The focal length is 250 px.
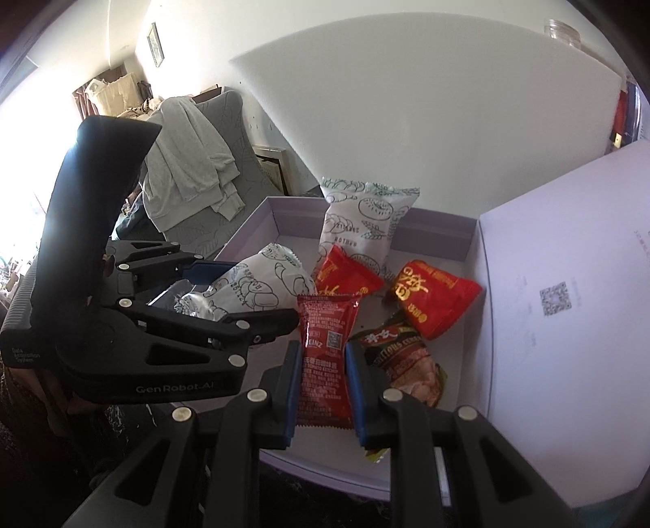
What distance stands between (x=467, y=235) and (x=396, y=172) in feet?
0.354

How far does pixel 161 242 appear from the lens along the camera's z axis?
0.555ft

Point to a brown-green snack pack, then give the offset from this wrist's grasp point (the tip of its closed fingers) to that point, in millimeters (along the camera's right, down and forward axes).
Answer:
(410, 366), offset (51, 14, 8)

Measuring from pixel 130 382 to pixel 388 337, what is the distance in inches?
5.72

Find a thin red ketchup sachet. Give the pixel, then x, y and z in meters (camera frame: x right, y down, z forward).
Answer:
(325, 358), at (0.001, 0.038, 0.119)

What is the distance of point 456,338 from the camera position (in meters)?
0.180

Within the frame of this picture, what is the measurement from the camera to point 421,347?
142 millimetres

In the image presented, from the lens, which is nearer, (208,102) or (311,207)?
(311,207)

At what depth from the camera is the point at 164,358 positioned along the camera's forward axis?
8.2 cm

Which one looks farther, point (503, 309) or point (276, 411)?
point (503, 309)

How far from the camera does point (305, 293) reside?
0.152m

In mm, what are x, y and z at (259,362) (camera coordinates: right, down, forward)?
(-54, 69, 199)

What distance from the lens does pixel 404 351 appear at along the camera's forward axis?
142mm

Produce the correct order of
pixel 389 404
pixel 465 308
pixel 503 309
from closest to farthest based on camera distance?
pixel 389 404, pixel 503 309, pixel 465 308

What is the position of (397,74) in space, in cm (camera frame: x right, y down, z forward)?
(6.3, -17.4, 14.9)

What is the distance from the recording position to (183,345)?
88mm

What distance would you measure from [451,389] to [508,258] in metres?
0.104

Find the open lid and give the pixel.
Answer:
[568, 325]

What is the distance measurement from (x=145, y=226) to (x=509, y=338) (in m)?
1.007

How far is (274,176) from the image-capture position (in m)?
0.882
